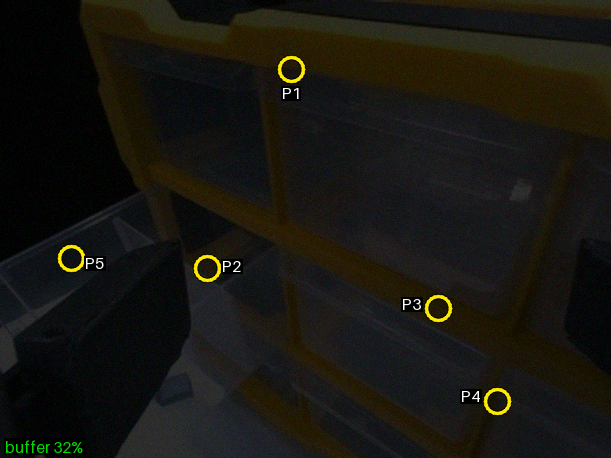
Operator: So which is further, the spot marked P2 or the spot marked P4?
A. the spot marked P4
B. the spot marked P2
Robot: B
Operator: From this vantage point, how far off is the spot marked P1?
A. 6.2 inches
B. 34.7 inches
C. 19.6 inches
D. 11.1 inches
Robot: A
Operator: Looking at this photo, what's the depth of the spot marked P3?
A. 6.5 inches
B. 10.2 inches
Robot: A
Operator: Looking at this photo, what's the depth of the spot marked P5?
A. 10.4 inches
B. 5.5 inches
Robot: A
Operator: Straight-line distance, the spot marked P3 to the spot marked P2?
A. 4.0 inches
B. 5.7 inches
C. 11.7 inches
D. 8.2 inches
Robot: D
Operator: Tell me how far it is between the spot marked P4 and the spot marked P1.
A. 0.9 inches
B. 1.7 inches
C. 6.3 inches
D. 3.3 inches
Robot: C
